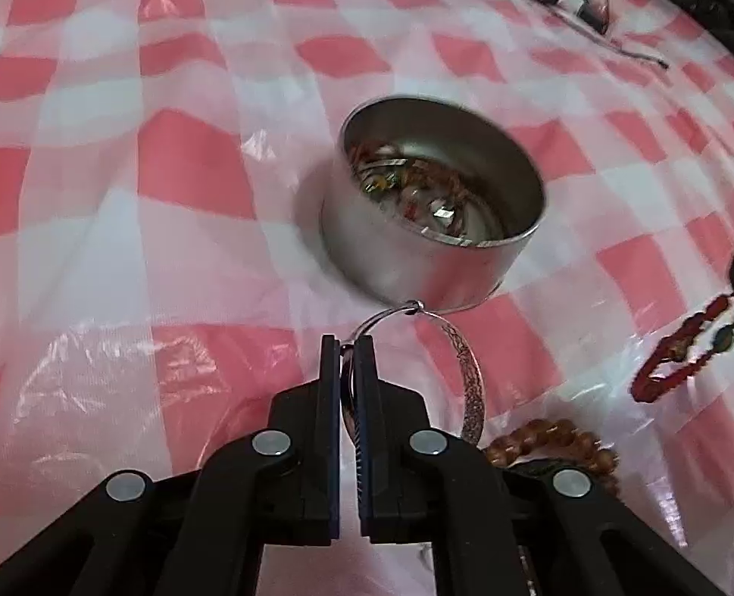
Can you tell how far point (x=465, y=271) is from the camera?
18.3 centimeters
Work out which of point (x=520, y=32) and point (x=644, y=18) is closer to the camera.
point (x=520, y=32)
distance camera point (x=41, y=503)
9.9 centimeters
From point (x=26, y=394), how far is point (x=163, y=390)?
4.4 centimeters
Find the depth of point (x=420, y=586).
12.9 centimeters
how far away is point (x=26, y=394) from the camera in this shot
11.0 centimeters
